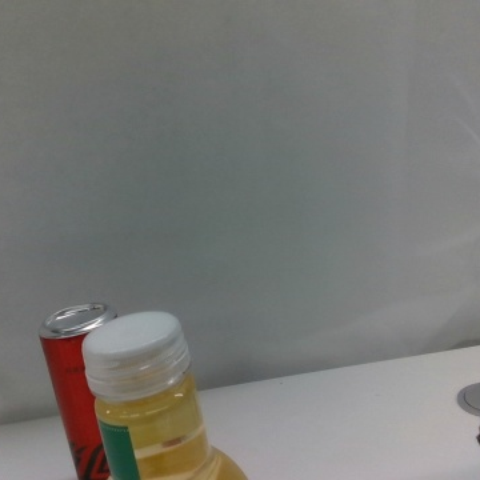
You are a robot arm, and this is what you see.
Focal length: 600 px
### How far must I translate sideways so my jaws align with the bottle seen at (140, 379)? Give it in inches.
Estimate: 1.3 inches left.

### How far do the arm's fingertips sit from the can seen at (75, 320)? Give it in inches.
13.4 inches away.

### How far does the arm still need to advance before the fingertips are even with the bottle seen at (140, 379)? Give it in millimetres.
Roughly 88 millimetres.

